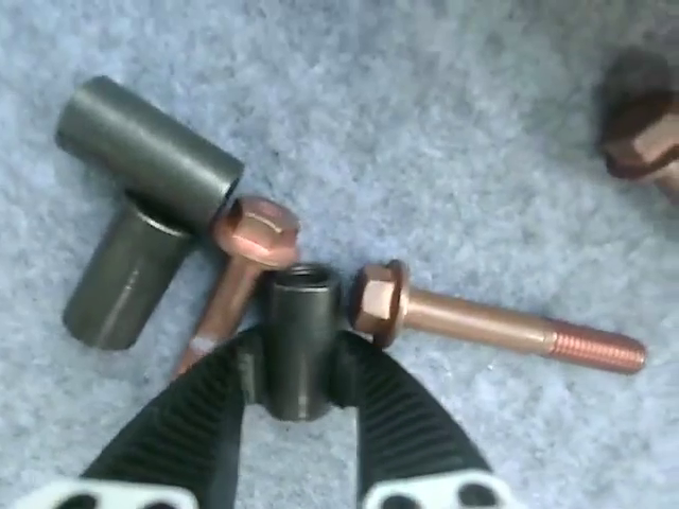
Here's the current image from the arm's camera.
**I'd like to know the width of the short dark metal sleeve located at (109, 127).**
0.7 in

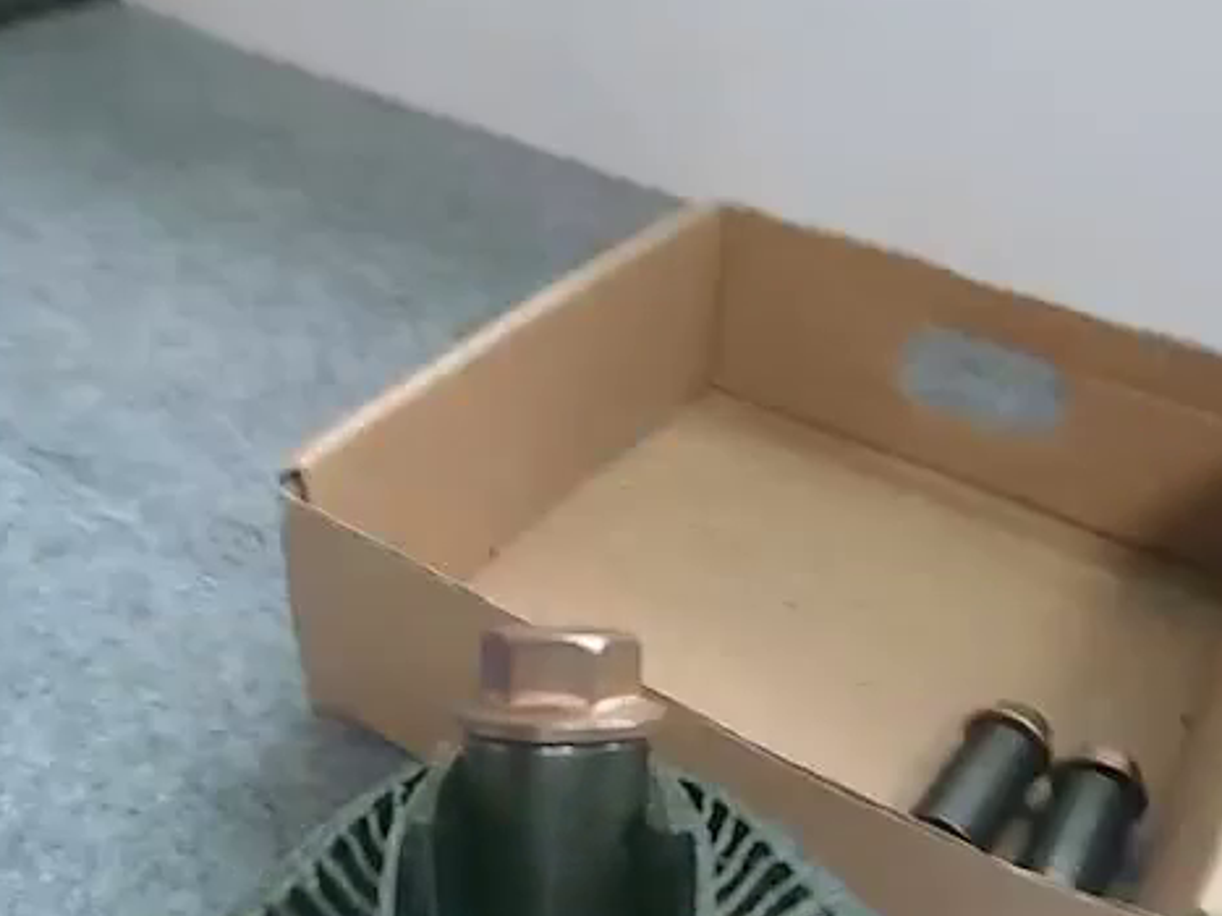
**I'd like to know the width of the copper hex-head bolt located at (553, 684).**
0.4 in

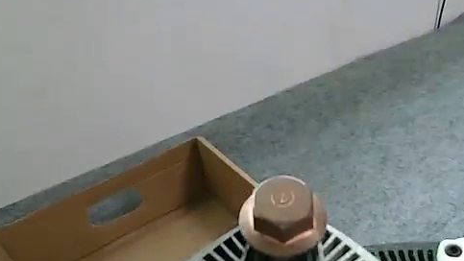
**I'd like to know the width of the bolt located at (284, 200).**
0.6 in

